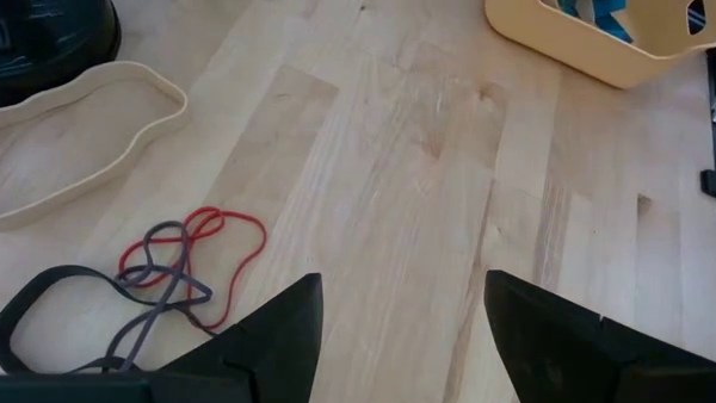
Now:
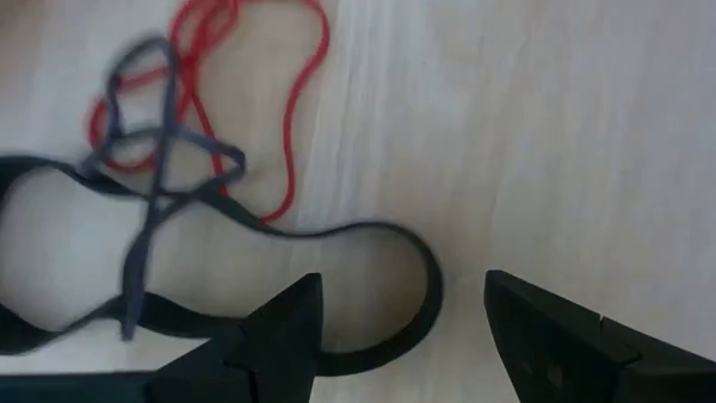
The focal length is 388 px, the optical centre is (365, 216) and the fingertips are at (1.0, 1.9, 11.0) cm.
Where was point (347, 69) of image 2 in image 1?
[271, 259]
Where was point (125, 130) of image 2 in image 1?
[144, 265]
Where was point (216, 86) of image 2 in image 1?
[200, 255]
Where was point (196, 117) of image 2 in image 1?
[186, 267]
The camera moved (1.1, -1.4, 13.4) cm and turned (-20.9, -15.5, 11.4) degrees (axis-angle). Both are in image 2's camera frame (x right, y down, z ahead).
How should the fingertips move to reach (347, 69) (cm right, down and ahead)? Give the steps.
Same point in image 1: (271, 259)
Lens distortion: small
With the camera's turn undone = (271, 259) rotated by (20.9, 15.5, -11.4) degrees = (373, 123)
Shift in y = 123 - 69 = 54 px
Pixels from centre = 123 - 216 = -93 px
Depth = (focal length * move down - pixels from centre * move ahead) / shift = (388 * (-1.4) - (-93) * 13.4) / 54 = (-543.2 - (-1246.2)) / 54 = 703 / 54 = 13.0 cm
Right of the camera = (x - centre x) * depth / focal length = (347 - 365) * 13.0 / 388 = -0.6 cm
Down from the camera = (y - centre y) * depth / focal length = (69 - 216) * 13.0 / 388 = -4.9 cm
Offset = (right, down, depth) - fingertips = (-0.6, -4.9, 13.0) - (1.0, 1.9, 11.0) = (-1.6, -6.8, 2.0) cm
Between the fingers? no
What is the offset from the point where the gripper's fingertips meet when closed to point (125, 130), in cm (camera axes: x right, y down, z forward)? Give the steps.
Same point in image 1: (144, 265)
Lens distortion: small
With the camera's turn undone = (144, 265) rotated by (20.9, 15.5, -11.4) degrees = (266, 153)
Shift in x = 266 - 125 = 141 px
Pixels from centre = 266 - 365 = -99 px
Depth = (focal length * move right - pixels from centre * move ahead) / shift = (388 * 1.1 - (-99) * 13.4) / 141 = (426.8 - (-1326.6)) / 141 = 1753.4 / 141 = 12.4 cm
Right of the camera = (x - centre x) * depth / focal length = (125 - 365) * 12.4 / 388 = -7.7 cm
Down from the camera = (y - centre y) * depth / focal length = (130 - 216) * 12.4 / 388 = -2.7 cm
Offset = (right, down, depth) - fingertips = (-7.7, -2.7, 12.4) - (1.0, 1.9, 11.0) = (-8.7, -4.6, 1.4) cm
Between the fingers? no
